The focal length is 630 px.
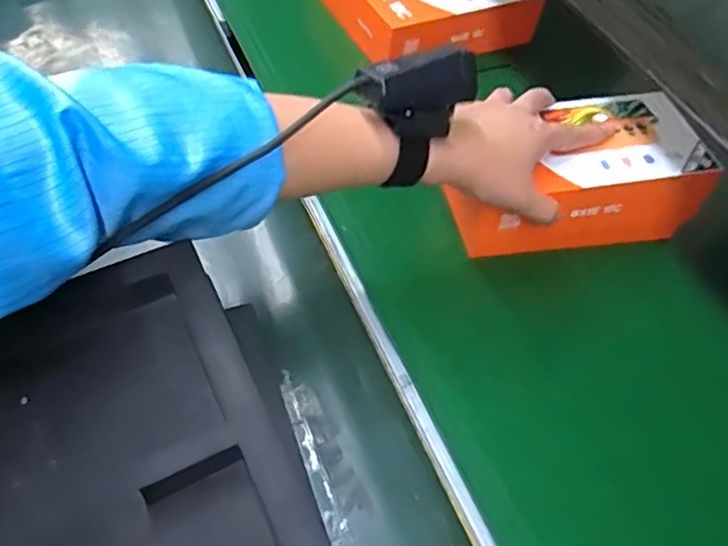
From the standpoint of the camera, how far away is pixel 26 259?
265mm

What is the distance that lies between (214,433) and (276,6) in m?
1.03

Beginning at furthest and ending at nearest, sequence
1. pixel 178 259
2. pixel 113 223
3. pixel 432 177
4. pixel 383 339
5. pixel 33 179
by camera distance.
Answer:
pixel 383 339 → pixel 432 177 → pixel 178 259 → pixel 113 223 → pixel 33 179

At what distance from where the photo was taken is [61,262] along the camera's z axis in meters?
0.28

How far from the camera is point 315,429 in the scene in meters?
0.41

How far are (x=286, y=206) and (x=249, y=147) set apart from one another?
0.16 m

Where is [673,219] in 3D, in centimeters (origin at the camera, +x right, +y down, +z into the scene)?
(25.2, -4.3, 52.1)

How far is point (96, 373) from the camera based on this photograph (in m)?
0.34

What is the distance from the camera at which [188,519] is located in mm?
297

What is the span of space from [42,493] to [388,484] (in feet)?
0.64

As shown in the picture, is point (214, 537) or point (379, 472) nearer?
point (214, 537)

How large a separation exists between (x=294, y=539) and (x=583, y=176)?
0.34 metres

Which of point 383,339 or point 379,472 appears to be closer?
point 379,472

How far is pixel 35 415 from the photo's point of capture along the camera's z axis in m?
0.33

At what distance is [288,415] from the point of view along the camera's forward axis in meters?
0.41

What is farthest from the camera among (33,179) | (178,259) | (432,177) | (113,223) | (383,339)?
(383,339)

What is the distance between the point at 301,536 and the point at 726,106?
0.64m

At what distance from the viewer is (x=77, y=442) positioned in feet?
1.04

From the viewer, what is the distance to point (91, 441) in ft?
1.04

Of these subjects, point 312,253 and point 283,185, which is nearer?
point 283,185

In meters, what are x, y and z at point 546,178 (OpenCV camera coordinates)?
(0.135, -0.070, 0.471)

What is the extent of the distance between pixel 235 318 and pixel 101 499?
14.8cm

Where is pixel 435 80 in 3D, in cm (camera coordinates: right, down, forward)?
(4.1, -11.1, 36.7)
